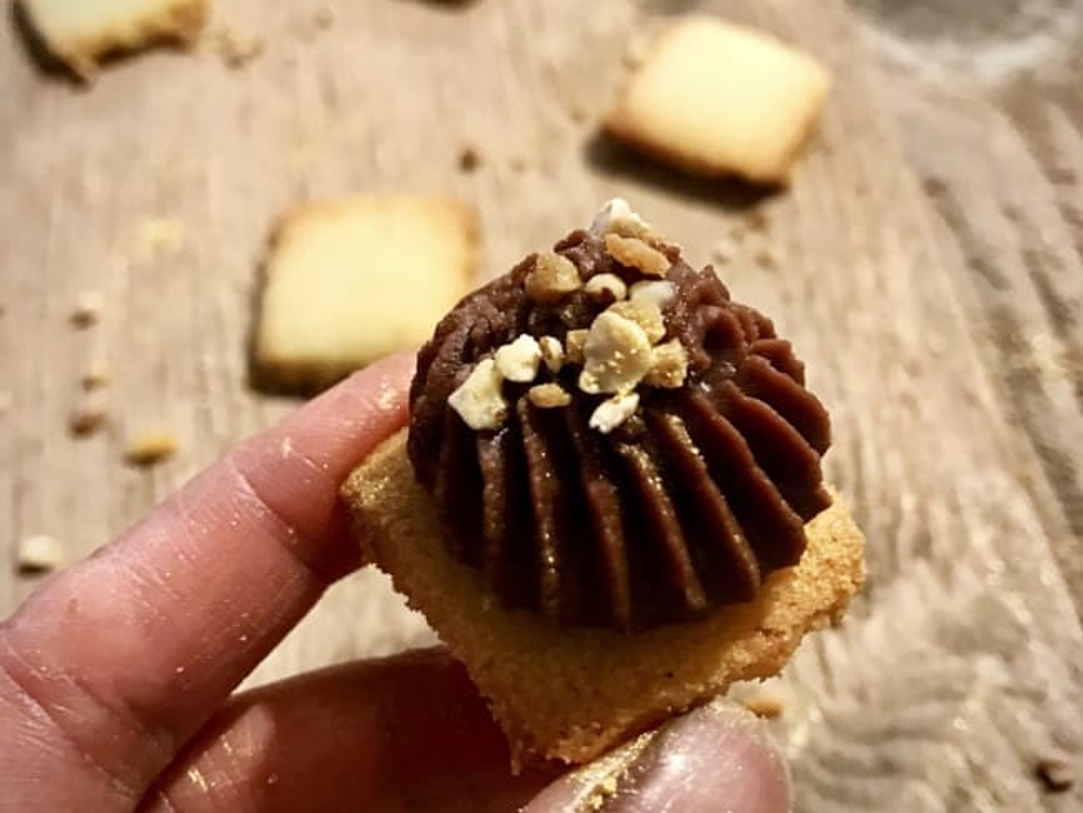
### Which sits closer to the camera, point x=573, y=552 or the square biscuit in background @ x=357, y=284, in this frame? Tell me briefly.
Point x=573, y=552, by the look of it.

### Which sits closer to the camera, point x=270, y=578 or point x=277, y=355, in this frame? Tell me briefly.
Point x=270, y=578, by the look of it.

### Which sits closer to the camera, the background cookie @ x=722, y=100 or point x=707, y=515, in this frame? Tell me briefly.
Point x=707, y=515, by the look of it.

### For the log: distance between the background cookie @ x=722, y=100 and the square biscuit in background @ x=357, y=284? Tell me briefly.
Roughly 7.3 centimeters.

